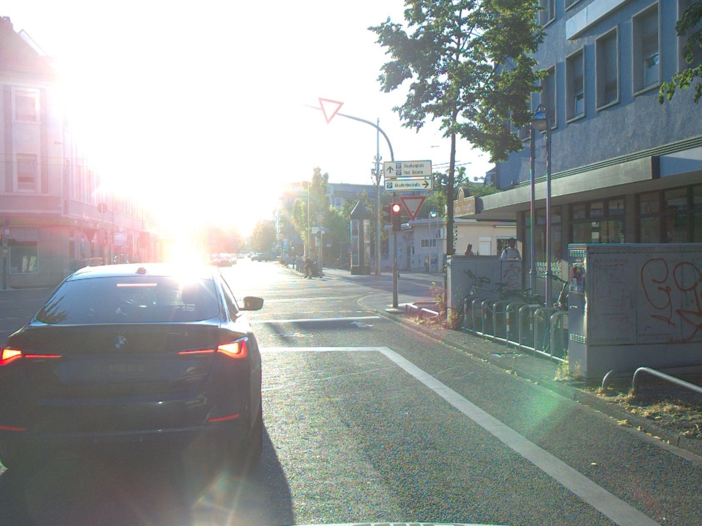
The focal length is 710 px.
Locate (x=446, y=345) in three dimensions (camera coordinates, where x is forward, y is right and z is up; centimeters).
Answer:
(1294, 174, -143)

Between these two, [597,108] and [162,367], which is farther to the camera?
[597,108]

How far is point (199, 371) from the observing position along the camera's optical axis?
467 cm

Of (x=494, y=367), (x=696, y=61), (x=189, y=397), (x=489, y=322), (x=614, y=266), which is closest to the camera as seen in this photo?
(x=189, y=397)

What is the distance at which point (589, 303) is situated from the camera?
8.76 meters

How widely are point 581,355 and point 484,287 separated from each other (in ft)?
19.9

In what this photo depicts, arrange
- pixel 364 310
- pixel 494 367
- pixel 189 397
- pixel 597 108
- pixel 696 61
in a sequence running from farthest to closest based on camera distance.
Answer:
pixel 364 310
pixel 597 108
pixel 494 367
pixel 696 61
pixel 189 397

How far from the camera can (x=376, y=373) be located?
9740 mm

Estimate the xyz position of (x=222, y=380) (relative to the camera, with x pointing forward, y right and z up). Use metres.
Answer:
(4.62, -0.82, -0.72)

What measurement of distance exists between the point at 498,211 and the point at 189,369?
68.4ft

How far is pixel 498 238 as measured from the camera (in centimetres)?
5927

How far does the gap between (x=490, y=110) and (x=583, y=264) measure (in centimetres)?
848

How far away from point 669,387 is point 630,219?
9879 millimetres

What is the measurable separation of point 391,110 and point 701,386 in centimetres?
995

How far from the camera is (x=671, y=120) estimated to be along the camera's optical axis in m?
15.3

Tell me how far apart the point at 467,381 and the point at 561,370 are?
47.8 inches

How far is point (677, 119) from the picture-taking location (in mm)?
15083

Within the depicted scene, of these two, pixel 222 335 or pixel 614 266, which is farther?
pixel 614 266

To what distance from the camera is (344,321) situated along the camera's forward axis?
699 inches

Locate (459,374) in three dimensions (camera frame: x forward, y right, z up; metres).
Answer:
(9.56, 1.46, -1.43)

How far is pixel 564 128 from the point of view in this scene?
67.2 ft

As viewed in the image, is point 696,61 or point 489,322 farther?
point 489,322

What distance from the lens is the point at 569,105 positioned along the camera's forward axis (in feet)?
66.3
